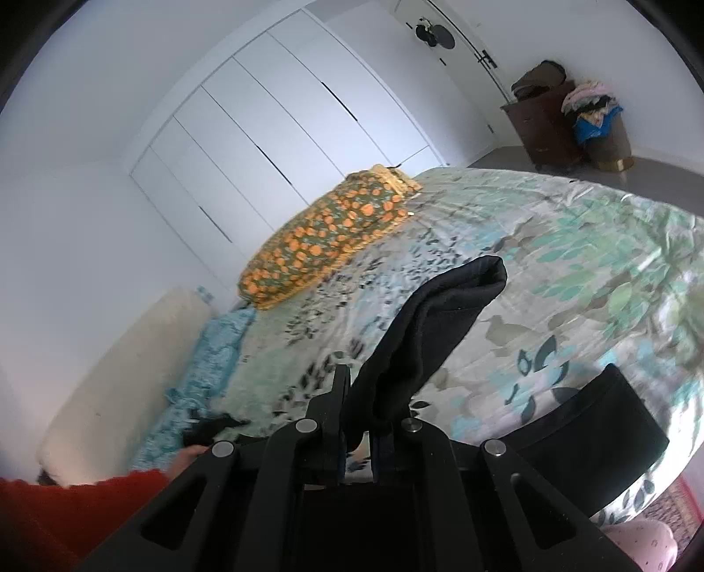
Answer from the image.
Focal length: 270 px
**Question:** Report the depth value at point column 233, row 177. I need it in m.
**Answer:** 2.09 m

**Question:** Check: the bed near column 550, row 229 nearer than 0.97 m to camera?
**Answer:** yes

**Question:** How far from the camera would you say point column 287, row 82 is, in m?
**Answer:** 1.72 m

